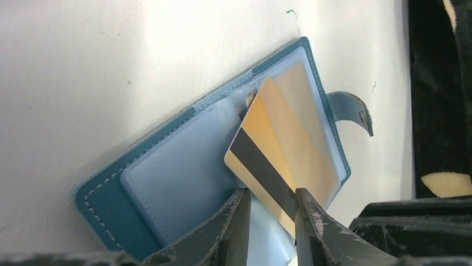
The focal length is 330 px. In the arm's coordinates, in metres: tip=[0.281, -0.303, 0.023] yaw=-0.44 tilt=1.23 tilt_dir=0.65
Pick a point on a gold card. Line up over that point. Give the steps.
Gold card: pixel (287, 134)
Going straight down, the gripper lands at: (257, 195)
Offset right in the picture ≈ 0.024 m
Offset up in the picture ≈ 0.032 m
Picture right, in the arm's axes = (cos(yaw), sin(yaw)) = (cos(-0.44), sin(-0.44)) = (0.905, -0.426)
Picture up, in the arm's axes = (-sin(yaw), cos(yaw)) = (0.426, 0.905)
Move = offset right × picture right + offset up × picture up = 0.024 × (0.905, -0.426) + 0.032 × (0.426, 0.905) = (0.035, 0.019) m
New position = tip + move = (0.281, -0.303) + (0.035, 0.019) = (0.316, -0.284) m
Distance to move = √(0.035² + 0.019²) = 0.040 m
Already lined up (within 0.02 m)? 0.040 ≥ 0.02, so no
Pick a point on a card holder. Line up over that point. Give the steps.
Card holder: pixel (106, 200)
Going straight down, the gripper lands at: (257, 195)
Offset right in the picture ≈ -0.067 m
Offset up in the picture ≈ -0.001 m
Picture right, in the arm's axes = (cos(yaw), sin(yaw)) = (cos(-0.44), sin(-0.44)) = (0.905, -0.426)
Picture up, in the arm's axes = (-sin(yaw), cos(yaw)) = (0.426, 0.905)
Move = offset right × picture right + offset up × picture up = -0.067 × (0.905, -0.426) + (-0.001) × (0.426, 0.905) = (-0.061, 0.028) m
New position = tip + move = (0.281, -0.303) + (-0.061, 0.028) = (0.220, -0.275) m
Distance to move = √((-0.061)² + 0.028²) = 0.067 m
Already lined up (within 0.02 m)? 0.067 ≥ 0.02, so no
